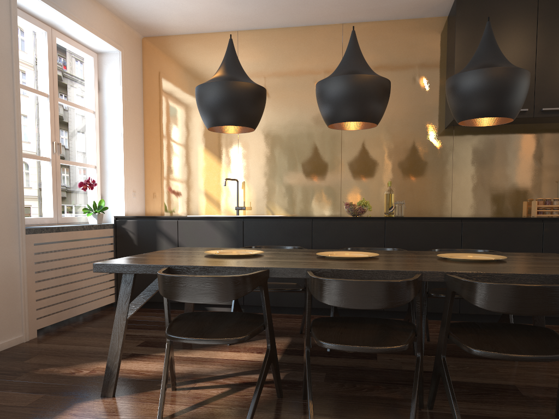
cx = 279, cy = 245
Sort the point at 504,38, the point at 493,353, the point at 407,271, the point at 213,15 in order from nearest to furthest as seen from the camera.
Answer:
the point at 493,353 → the point at 407,271 → the point at 504,38 → the point at 213,15

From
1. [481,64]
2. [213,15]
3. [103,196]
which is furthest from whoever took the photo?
[103,196]

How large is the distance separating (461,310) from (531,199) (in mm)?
1387

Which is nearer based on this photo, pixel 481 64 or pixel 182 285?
pixel 182 285

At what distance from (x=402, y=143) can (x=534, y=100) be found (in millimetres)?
1180

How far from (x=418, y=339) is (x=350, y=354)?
3.54ft

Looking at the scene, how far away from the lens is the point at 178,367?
290 cm

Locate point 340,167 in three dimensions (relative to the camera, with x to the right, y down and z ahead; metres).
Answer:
(0.62, -0.79, 4.87)

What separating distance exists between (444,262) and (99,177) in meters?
3.62

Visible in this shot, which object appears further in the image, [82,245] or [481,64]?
[82,245]

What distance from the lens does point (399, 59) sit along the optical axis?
470 centimetres

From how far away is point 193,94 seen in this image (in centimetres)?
510

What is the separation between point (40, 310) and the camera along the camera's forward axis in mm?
3618

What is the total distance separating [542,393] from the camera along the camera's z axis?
2.50 meters

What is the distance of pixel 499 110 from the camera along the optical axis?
2.40 meters

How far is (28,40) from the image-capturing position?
144 ft

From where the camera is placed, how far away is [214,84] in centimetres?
261

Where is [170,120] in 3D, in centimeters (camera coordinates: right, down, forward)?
(-117, -134, 517)

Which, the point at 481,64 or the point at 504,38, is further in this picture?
the point at 504,38

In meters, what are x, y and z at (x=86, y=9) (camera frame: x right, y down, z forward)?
(-1.66, -2.04, 4.16)

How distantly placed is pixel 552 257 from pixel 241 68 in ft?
6.76

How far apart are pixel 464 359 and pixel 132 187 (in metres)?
3.59

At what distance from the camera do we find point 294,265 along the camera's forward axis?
90.5 inches
